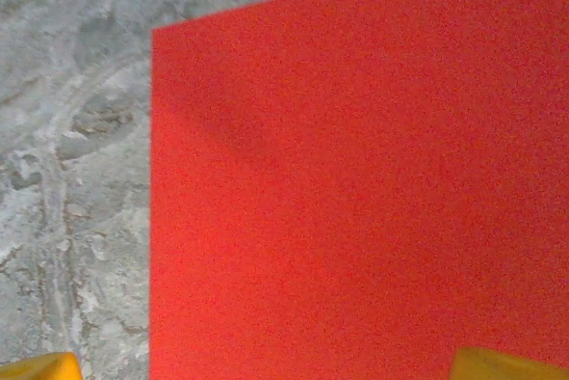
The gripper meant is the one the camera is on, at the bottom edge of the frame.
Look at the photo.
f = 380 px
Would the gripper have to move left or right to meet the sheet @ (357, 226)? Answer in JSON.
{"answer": "right"}
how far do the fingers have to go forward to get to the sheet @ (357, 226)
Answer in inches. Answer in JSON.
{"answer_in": 1.8}
